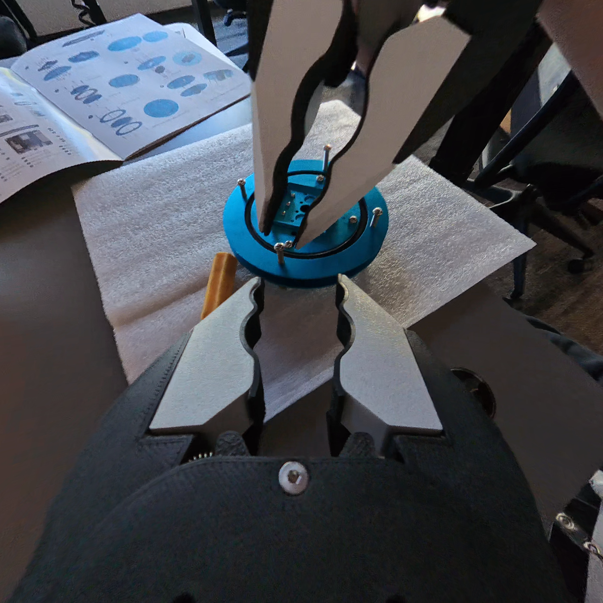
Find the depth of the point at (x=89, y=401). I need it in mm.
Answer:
Somewhere near 152 mm.
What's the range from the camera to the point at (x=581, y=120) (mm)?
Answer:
729 mm, roughly.
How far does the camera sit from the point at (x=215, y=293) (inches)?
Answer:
Close to 6 in.
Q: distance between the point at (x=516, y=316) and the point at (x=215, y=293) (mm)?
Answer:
Close to 209 mm.
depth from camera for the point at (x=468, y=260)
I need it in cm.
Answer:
Depth: 20 cm.
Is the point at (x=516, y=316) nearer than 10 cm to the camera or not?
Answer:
Nope.
